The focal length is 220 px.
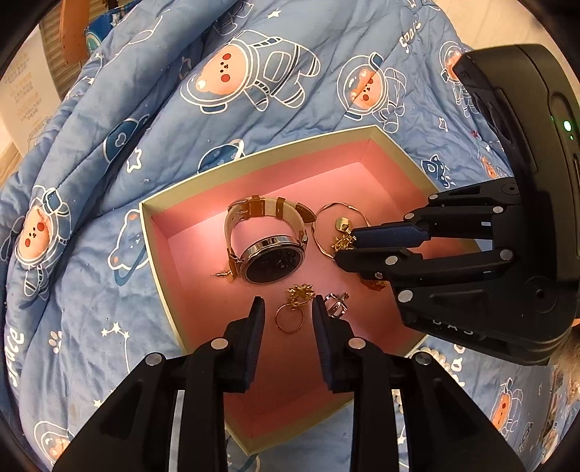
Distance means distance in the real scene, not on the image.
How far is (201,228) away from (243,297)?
61 mm

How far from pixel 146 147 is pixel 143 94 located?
1.85 inches

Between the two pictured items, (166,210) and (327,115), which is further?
(327,115)

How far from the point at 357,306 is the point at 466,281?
0.085 m

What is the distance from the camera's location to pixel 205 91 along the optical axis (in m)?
0.129

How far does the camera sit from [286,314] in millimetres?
140

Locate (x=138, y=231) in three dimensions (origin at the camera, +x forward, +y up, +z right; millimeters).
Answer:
(146, 10, -119)

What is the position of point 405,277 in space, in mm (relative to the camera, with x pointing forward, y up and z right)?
(94, -15, 55)

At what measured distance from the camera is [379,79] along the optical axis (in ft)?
0.568

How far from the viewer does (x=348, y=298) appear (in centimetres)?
14.9

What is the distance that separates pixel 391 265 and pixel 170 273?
125 mm

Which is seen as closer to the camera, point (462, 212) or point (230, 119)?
point (462, 212)

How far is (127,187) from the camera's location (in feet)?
0.485

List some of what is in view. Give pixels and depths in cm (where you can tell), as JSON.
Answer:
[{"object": "pink-lined box", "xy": [160, 254], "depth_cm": 11.4}, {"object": "gold ring", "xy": [289, 321]}]

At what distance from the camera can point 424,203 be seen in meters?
0.160

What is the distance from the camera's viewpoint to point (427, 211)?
12.2 cm

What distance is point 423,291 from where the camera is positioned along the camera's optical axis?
0.080 meters

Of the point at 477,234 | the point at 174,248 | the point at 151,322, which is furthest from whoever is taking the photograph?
the point at 174,248
